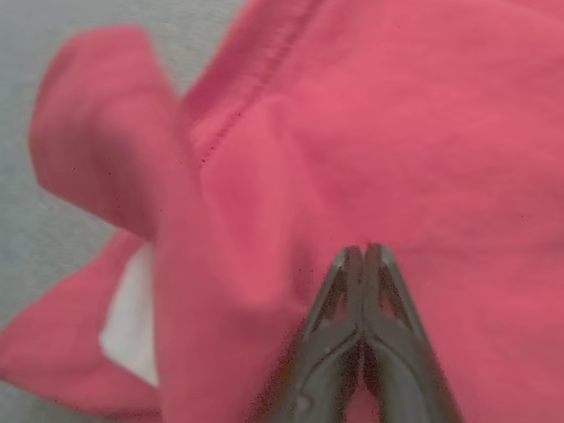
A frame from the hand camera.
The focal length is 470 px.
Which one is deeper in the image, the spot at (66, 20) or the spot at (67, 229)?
The spot at (66, 20) is more distant.
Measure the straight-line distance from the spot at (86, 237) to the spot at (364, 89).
4.4 inches
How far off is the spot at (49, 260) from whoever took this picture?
Around 7.2 inches.
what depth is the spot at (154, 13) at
10.0 inches.
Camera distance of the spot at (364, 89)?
Its depth is about 5.9 inches.
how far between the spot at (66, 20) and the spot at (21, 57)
Roughly 1.3 inches in a straight line.
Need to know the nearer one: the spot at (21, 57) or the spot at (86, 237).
The spot at (86, 237) sits closer.
